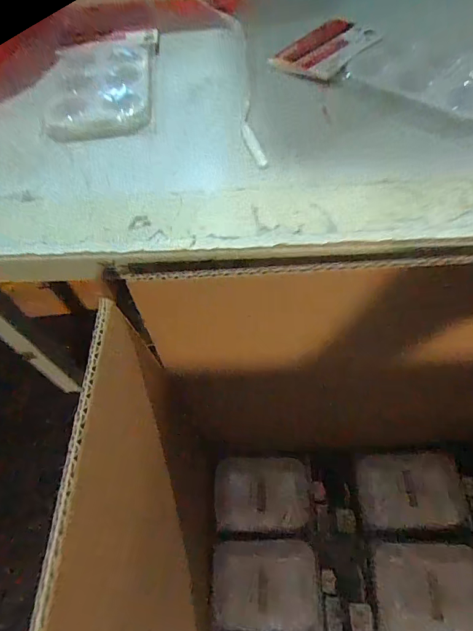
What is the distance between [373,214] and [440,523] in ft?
1.466

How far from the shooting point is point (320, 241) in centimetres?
24.0

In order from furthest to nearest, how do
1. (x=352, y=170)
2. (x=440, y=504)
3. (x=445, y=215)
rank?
(x=440, y=504) → (x=352, y=170) → (x=445, y=215)

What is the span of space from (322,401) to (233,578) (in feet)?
0.807

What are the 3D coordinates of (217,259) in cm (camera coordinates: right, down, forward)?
(-1.2, -3.5, 24.6)

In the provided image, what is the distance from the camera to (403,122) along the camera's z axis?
303 mm

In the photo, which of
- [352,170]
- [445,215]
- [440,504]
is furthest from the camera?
[440,504]

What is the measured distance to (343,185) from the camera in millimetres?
270

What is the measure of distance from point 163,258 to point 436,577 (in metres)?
0.505

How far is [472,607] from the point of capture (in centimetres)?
45.2

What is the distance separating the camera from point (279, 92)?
0.336m

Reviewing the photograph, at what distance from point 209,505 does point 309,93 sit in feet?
1.604

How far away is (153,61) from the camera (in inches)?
14.64

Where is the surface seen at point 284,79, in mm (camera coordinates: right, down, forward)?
(43, -210, 349)

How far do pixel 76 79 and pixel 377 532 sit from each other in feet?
1.975

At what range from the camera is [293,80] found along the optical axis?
13.58 inches

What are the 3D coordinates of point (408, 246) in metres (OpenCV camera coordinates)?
(0.103, -0.041, 0.236)

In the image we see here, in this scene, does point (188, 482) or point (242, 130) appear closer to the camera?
point (242, 130)

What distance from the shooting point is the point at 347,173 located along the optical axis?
27.7 cm

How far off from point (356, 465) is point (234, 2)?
1.952 feet

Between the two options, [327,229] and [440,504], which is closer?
[327,229]

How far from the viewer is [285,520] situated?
50.5 cm

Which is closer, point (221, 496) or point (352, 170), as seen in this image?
point (352, 170)
